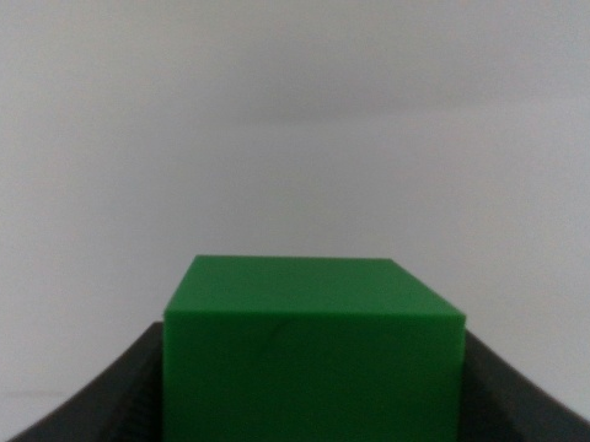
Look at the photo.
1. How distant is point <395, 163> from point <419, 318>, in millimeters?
approx 181 millimeters
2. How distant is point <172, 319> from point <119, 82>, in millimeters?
approx 190 millimeters
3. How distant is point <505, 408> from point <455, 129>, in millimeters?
approx 212 millimeters
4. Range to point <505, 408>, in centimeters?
Close to 8.5 centimeters.
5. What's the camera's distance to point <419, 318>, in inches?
Its depth is about 4.0 inches.
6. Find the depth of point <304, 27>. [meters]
0.270 meters, roughly.
